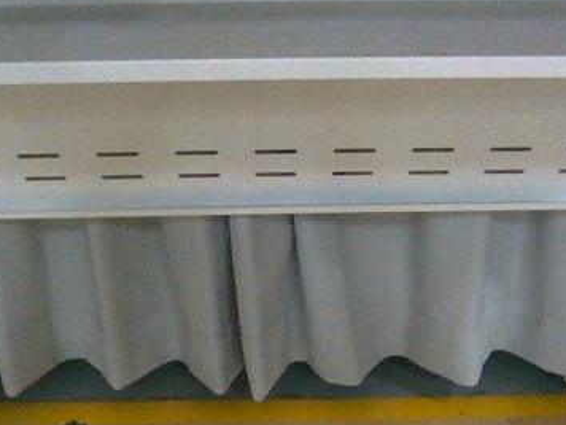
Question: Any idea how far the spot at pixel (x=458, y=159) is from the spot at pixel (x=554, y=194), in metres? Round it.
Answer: 0.13 m or so.

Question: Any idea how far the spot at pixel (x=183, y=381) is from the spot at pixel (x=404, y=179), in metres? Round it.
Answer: 0.46 m or so.

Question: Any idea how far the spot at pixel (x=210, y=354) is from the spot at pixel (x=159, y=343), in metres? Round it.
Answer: 0.10 m or so.

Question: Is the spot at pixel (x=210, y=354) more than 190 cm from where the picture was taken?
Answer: no

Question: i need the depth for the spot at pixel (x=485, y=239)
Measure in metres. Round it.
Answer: It's about 0.83 m away.

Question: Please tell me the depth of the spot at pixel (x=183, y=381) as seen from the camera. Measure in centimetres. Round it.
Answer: The depth is 96 cm.

